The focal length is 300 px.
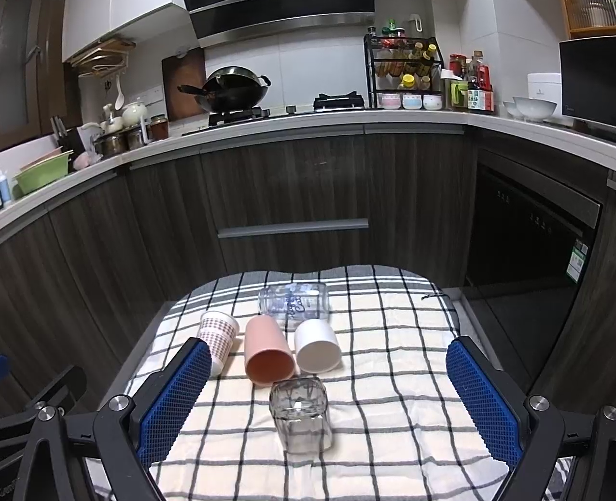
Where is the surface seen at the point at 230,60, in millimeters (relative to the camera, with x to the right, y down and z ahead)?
(-428, -1000, 1308)

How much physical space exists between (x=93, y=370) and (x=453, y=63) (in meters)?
1.926

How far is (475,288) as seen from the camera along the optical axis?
1.004 metres

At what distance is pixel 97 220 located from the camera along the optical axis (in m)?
0.905

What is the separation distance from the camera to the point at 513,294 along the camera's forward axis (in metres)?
0.713

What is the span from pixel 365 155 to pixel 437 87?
0.591m

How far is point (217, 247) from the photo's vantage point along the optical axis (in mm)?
1177

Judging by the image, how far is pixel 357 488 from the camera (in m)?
0.255

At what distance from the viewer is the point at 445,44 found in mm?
1058

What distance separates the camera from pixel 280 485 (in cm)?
26.7

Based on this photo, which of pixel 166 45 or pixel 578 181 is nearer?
pixel 578 181

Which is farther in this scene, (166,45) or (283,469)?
(166,45)

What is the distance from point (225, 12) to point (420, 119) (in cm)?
107.6

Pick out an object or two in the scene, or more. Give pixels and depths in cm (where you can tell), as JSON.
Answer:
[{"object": "checked cloth", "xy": [397, 407], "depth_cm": 35.1}, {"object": "white cup", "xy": [316, 344], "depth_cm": 40.7}, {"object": "clear glass cup", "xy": [300, 416]}, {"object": "pink cup", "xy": [267, 355]}, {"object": "clear printed jar", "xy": [294, 304]}]

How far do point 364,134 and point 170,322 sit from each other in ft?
2.636

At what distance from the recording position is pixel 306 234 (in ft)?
3.665

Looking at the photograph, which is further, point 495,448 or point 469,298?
point 469,298

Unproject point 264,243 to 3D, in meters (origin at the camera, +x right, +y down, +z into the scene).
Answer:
(-0.167, -0.026, 1.149)
